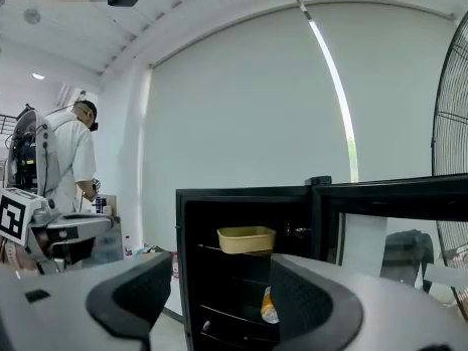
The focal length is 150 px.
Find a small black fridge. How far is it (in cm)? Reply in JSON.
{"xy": [240, 304], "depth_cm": 55.5}
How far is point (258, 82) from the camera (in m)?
0.90
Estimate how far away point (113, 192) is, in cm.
136.4
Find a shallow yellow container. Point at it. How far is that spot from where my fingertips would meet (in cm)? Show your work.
Where the fingertips would meet: at (209, 255), depth ≈ 10.7 cm
Shallow yellow container: at (247, 239), depth ≈ 37.7 cm
Ahead = object depth − fingertip depth = 37.7 − 10.7 = 27.0 cm
Right of the fingertips ≈ 7.9 cm
Down from the fingertips ≈ 9.2 cm
Total distance = √(ahead² + right² + down²) = √(27.0² + 7.9² + 9.2²) = 29.6 cm
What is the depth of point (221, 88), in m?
1.03
